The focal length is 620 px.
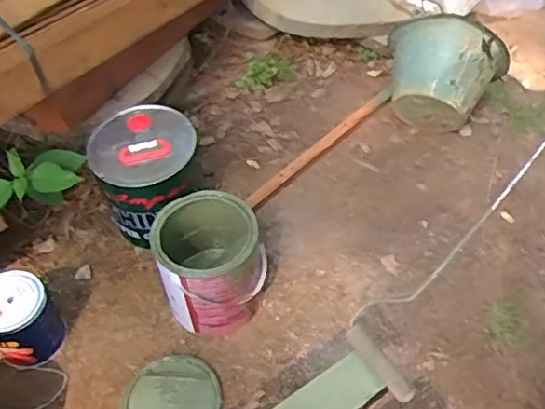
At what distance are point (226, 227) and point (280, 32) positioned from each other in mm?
603

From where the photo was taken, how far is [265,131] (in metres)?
1.361

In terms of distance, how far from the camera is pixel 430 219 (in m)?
1.194

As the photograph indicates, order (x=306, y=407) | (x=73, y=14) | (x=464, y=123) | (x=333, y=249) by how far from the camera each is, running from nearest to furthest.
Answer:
(x=306, y=407)
(x=73, y=14)
(x=333, y=249)
(x=464, y=123)

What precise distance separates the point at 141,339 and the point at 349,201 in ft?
1.551

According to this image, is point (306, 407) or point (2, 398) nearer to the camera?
point (306, 407)

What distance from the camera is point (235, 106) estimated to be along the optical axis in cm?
138.9

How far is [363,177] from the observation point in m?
1.275

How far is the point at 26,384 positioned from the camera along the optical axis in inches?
40.90

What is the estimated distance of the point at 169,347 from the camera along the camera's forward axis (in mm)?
1070

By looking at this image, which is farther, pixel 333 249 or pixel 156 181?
pixel 333 249

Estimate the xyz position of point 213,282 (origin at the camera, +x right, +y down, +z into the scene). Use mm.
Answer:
(-88, 117, 936)

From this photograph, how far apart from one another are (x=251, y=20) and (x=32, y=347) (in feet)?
2.774

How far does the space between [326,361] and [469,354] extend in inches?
9.43

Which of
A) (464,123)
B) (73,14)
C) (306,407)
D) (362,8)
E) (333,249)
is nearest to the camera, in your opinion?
(306,407)

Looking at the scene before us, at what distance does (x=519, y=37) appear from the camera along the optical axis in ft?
5.070

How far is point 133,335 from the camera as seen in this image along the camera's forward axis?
1082mm

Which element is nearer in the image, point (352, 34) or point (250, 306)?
point (250, 306)

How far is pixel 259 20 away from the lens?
1.439 m

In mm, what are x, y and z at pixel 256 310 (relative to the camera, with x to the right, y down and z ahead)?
(-27, 185, 1083)

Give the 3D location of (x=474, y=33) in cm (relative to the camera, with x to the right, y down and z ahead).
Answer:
(40.5, -34.4, 122.3)

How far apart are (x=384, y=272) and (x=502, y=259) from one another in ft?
0.760

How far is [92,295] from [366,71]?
0.798 meters
